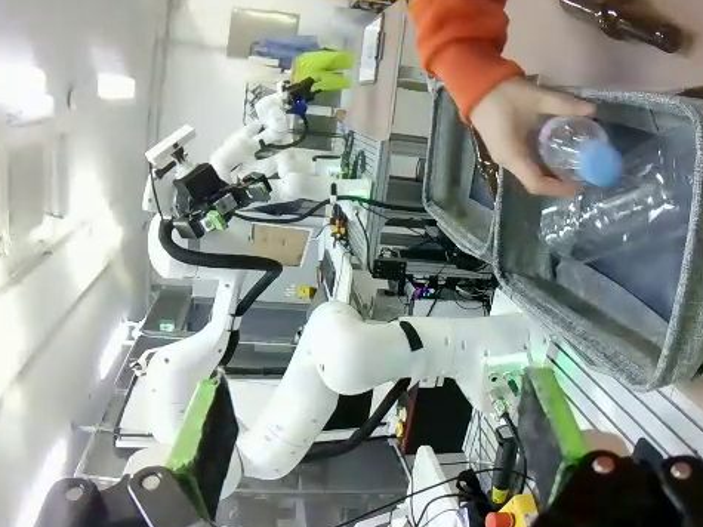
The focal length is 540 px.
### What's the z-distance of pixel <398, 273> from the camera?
8.3 ft

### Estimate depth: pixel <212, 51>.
17.5 ft

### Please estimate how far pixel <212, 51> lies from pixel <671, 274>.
18.7 ft

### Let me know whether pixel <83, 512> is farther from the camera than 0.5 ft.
No

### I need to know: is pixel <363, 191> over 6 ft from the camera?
Yes

